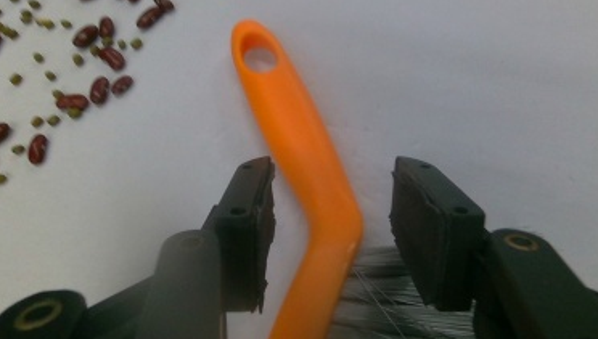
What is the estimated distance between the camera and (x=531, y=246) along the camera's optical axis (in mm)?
65

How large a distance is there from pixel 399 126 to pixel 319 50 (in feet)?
0.180

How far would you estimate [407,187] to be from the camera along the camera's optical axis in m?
0.087

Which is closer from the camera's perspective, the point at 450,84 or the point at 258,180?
the point at 258,180

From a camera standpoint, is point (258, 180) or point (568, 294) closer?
point (568, 294)

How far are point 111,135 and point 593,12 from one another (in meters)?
0.234

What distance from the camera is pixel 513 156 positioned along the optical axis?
0.140 meters

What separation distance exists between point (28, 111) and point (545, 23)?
0.252 m

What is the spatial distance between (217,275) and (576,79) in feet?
0.569

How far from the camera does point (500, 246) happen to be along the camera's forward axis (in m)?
0.065

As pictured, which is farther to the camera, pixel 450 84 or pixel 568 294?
pixel 450 84

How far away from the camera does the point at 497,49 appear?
160 millimetres

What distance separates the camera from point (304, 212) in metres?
0.137

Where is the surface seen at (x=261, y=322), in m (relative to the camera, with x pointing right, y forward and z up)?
(-0.013, 0.124, -0.054)

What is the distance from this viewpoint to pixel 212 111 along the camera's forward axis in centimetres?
15.9

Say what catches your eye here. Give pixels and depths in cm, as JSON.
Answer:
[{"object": "brush handle", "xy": [299, 122], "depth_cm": 14.3}]

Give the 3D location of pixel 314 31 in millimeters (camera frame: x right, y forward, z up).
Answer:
(8, 173, 69)

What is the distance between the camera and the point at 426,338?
102 millimetres
